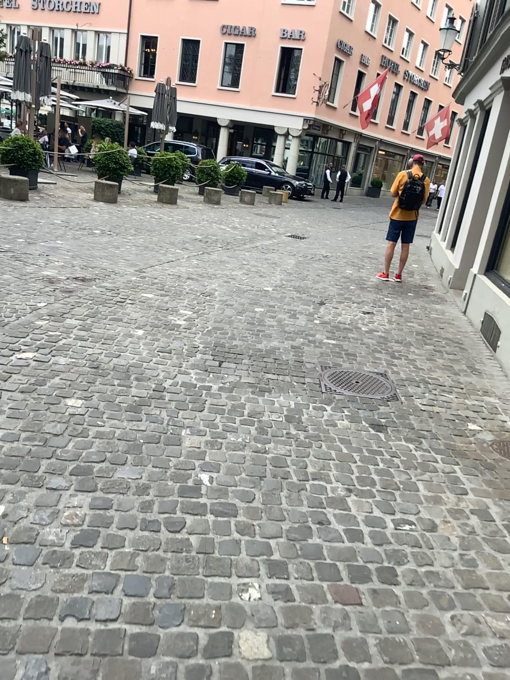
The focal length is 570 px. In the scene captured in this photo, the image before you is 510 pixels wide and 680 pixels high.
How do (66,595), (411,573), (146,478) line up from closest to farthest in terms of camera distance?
1. (66,595)
2. (411,573)
3. (146,478)

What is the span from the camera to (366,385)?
3840 millimetres

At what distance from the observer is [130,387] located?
328 cm

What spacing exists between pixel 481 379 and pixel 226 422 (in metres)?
2.25

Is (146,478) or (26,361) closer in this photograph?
(146,478)

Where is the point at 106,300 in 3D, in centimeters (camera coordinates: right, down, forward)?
(-129, -28, 494)

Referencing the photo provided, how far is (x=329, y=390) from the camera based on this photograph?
12.0 feet

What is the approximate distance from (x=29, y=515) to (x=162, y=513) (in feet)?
1.58

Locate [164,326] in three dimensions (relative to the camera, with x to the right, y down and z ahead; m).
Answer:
(-0.70, -0.05, 4.45)

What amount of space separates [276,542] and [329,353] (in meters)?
2.42

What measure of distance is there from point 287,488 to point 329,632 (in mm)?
790

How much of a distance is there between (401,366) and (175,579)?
2.90 m

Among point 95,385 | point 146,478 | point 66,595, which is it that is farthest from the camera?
point 95,385

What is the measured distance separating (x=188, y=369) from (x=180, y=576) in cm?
192

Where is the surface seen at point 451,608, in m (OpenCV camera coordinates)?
(0.65, 0.91, 1.87)

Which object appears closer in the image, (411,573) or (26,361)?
(411,573)

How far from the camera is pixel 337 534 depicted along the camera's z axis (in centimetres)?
219

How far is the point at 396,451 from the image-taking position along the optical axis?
293 cm

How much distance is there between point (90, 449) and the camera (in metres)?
2.56

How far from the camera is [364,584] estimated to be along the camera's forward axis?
1927mm

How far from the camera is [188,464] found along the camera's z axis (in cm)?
254

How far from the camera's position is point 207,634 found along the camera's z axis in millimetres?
1638
